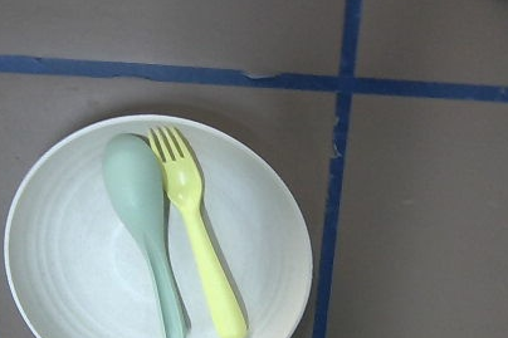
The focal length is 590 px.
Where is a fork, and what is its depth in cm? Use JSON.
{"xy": [181, 174], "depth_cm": 37.4}
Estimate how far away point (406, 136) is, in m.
0.382
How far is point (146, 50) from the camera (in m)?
0.358
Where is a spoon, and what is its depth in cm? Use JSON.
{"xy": [131, 169], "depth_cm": 36.2}
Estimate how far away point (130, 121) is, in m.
0.353
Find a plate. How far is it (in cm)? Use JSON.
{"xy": [78, 274], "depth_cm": 40.8}
